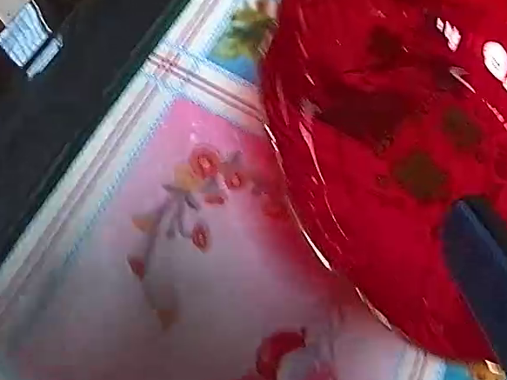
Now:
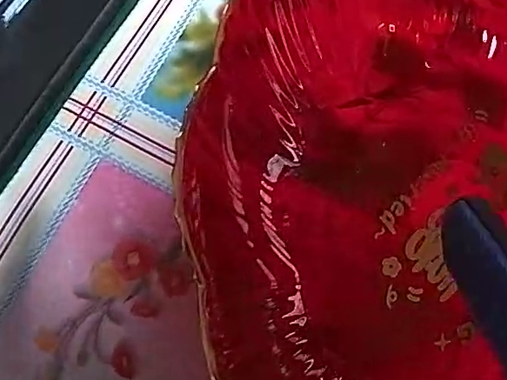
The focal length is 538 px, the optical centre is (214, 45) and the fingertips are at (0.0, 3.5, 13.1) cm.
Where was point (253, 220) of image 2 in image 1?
[292, 135]
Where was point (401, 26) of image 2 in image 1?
[387, 21]
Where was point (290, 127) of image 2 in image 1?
[314, 83]
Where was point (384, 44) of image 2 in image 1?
[375, 32]
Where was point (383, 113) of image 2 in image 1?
[374, 79]
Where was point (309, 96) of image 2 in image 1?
[326, 64]
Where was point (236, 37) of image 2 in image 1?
[283, 11]
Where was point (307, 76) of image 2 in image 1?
[325, 50]
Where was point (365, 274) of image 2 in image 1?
[367, 183]
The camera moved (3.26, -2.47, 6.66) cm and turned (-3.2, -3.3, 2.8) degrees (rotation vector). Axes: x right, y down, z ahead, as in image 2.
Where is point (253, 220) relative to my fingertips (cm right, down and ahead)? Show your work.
In image 1: (292, 135)
Lens distortion: small
Without the rotation = (292, 135) rotated by (3.2, 3.3, -2.8) degrees = (327, 100)
Shift in y = 100 - 220 = -120 px
Pixels from centre = 100 - 45 = 55 px
Depth = (focal length * move down - pixels from centre * move ahead) / shift = (538 * (-2.47) - 55 * 6.66) / (-120) = (-1328.86 - 366.3) / (-120) = -1695.16 / (-120) = 14.1 cm
Right of the camera ≈ 1.1 cm
Down from the camera ≈ 4.8 cm
Offset = (right, down, depth) - fingertips = (1.1, 4.8, 14.1) - (0.0, 3.5, 13.1) = (1.1, 1.3, 1.0) cm
Between the fingers? maybe
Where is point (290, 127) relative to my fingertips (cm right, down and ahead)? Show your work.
In image 1: (314, 83)
Lens distortion: small
Without the rotation = (314, 83) rotated by (3.2, 3.3, -2.8) degrees = (347, 47)
Shift in y = 47 - 127 = -80 px
Pixels from centre = 47 - 45 = 2 px
Depth = (focal length * move down - pixels from centre * move ahead) / shift = (538 * (-2.47) - 2 * 6.66) / (-80) = (-1328.86 - 13.32) / (-80) = -1342.18 / (-80) = 16.8 cm
Right of the camera = (x - centre x) * depth / focal length = (290 - 214) * 16.8 / 538 = 2.4 cm
Down from the camera = (y - centre y) * depth / focal length = (127 - 45) * 16.8 / 538 = 2.6 cm
Offset = (right, down, depth) - fingertips = (2.4, 2.6, 16.8) - (0.0, 3.5, 13.1) = (2.4, -0.9, 3.7) cm
Between the fingers? no
